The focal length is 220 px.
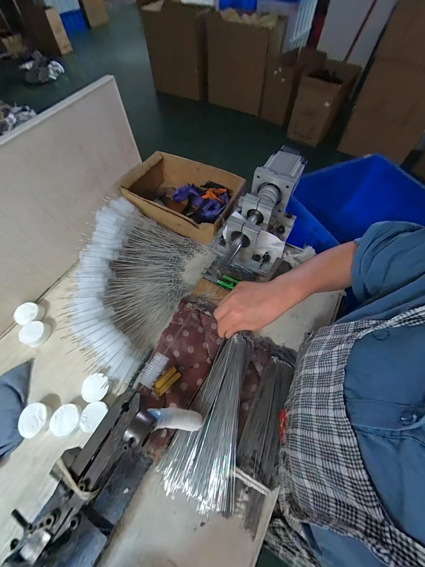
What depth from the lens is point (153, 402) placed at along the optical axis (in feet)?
1.20

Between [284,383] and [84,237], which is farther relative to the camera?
[84,237]

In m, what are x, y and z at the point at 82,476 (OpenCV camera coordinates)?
(-0.141, 0.210, 0.244)

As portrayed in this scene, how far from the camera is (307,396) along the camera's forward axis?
265mm

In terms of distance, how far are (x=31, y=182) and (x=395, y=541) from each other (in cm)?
64.9

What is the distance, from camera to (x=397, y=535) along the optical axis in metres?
0.15

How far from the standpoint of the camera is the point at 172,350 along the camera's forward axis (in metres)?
0.40

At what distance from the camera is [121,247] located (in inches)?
19.80

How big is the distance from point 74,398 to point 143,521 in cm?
22.4

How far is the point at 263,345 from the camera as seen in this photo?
18.04 inches

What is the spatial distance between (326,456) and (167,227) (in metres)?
0.55

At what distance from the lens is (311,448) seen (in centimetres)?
22.9

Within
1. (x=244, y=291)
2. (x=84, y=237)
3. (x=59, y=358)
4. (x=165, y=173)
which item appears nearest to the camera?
(x=244, y=291)

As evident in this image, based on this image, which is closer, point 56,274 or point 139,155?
point 56,274

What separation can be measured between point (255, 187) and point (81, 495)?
558mm

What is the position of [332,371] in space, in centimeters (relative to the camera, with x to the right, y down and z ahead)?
(13.4, 9.8, 25.0)

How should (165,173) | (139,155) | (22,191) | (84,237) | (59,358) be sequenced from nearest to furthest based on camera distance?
(22,191)
(59,358)
(84,237)
(139,155)
(165,173)

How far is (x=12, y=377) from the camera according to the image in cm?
42.3

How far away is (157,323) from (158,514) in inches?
11.95

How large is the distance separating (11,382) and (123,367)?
0.712 ft

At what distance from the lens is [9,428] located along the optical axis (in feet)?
1.28

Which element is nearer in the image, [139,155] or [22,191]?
[22,191]

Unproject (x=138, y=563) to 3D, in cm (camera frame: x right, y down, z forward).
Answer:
(-10.6, 40.0, 32.0)
